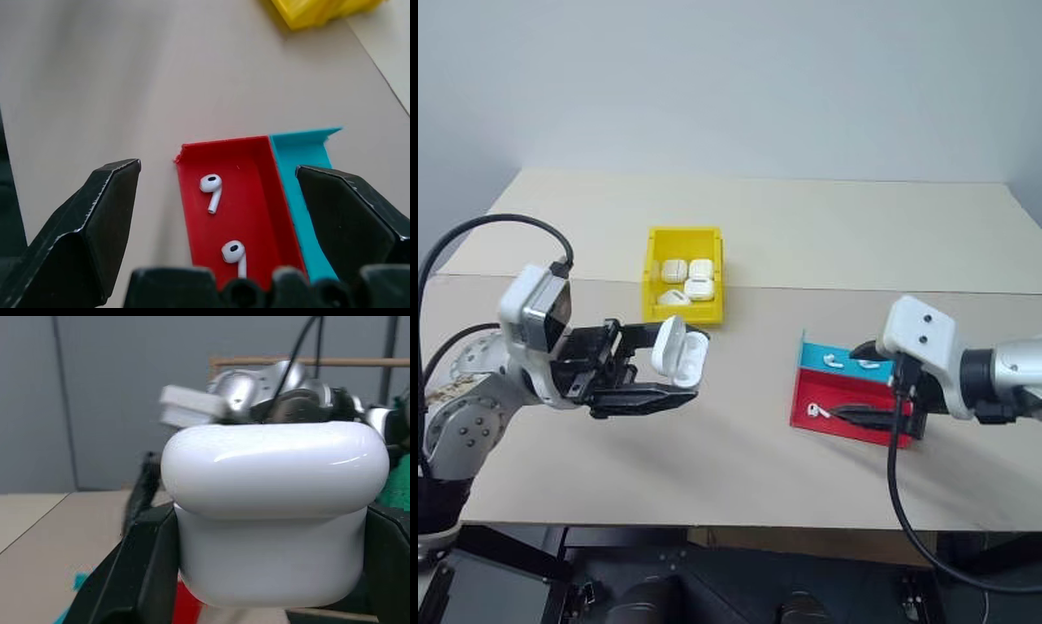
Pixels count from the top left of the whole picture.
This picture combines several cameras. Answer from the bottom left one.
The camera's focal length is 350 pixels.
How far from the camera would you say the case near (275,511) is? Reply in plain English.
Roughly 80 mm from the viewpoint.
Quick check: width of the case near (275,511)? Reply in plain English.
About 48 mm across.
